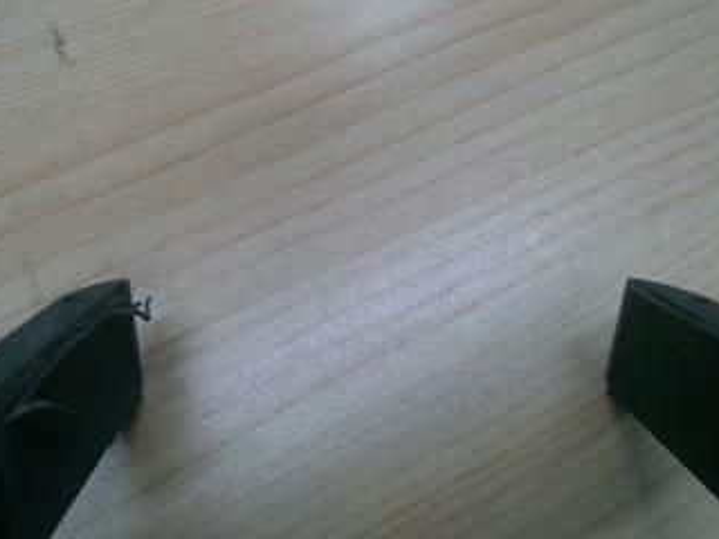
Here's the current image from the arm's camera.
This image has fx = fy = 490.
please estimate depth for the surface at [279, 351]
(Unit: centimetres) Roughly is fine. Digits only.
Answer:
10
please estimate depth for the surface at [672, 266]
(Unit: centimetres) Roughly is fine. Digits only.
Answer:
12
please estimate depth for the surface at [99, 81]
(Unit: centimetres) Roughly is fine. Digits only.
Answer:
12
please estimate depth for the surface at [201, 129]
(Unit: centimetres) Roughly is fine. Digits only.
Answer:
12
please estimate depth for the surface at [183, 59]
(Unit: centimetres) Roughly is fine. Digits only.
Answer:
13
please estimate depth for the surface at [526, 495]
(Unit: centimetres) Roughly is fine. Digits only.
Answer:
10
